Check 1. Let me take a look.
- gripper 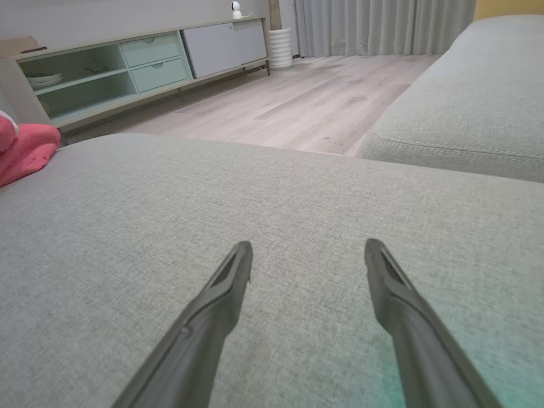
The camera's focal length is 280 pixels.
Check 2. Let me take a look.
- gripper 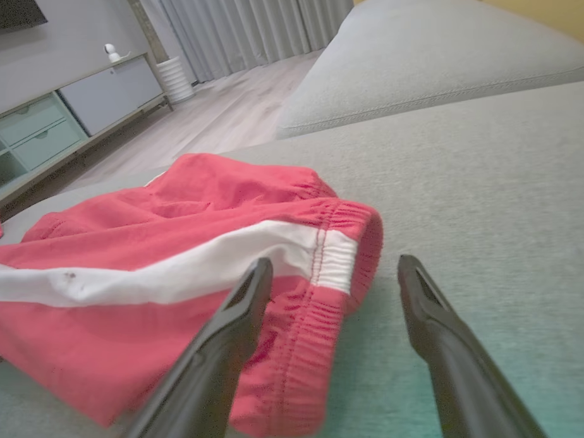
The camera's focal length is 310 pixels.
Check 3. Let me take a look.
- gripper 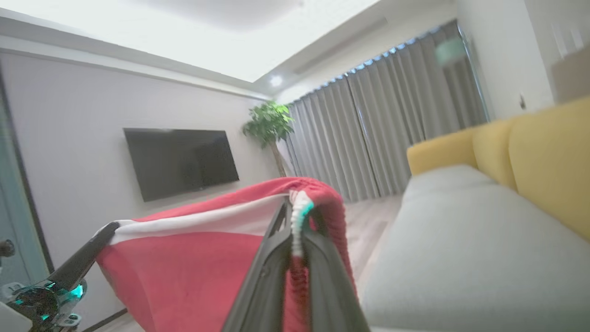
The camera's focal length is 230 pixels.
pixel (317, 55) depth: 3.47 m
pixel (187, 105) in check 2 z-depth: 3.04 m
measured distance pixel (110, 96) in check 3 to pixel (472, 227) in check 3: 2.91 m
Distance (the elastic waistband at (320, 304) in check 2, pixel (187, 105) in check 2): 3.27 m
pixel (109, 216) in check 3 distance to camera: 1.90 m
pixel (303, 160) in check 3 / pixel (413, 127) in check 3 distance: 1.92 m
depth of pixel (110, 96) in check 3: 2.12 m
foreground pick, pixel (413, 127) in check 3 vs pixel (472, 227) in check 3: Pixel (472, 227) in check 3
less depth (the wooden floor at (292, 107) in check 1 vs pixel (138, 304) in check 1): Pixel (138, 304) in check 1
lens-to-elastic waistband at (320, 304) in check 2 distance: 0.11 m
